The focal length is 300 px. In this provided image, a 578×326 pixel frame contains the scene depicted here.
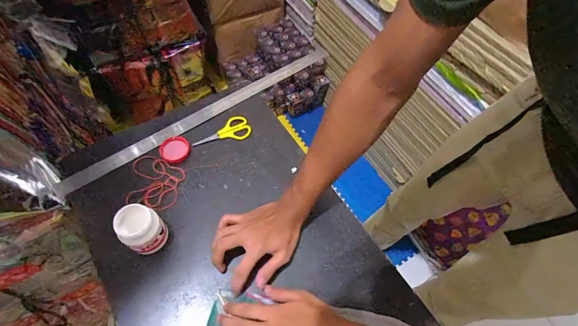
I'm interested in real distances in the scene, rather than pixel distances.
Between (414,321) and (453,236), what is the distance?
0.711 meters

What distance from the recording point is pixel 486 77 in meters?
0.766

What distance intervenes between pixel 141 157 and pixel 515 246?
0.678m

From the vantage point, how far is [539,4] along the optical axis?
239 mm

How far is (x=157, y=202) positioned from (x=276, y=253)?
226mm

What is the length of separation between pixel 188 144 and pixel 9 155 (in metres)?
0.270

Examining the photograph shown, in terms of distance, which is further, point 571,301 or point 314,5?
point 314,5

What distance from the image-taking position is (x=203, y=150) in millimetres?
581

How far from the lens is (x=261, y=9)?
1.361m

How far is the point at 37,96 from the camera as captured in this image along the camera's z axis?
2.360ft

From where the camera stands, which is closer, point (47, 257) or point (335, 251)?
point (335, 251)

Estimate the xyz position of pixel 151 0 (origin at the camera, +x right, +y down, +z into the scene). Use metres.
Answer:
(-0.456, -0.534, 1.006)

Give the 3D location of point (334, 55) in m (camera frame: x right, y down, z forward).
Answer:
(0.194, -0.462, 1.310)

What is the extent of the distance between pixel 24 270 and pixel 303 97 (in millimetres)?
1132

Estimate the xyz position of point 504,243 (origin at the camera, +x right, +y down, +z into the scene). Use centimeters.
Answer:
(37.8, 14.1, 53.3)

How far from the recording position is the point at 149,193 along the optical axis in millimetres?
532

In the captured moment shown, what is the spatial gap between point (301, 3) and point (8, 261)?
128.8 centimetres

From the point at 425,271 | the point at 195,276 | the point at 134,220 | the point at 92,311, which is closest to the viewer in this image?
the point at 134,220

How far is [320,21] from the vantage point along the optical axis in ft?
4.132

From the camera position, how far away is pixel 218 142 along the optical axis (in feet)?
1.942

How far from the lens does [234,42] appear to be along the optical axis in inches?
55.85

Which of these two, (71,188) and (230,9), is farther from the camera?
(230,9)

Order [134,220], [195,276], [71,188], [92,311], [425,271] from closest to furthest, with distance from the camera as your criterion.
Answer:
[134,220]
[195,276]
[71,188]
[92,311]
[425,271]
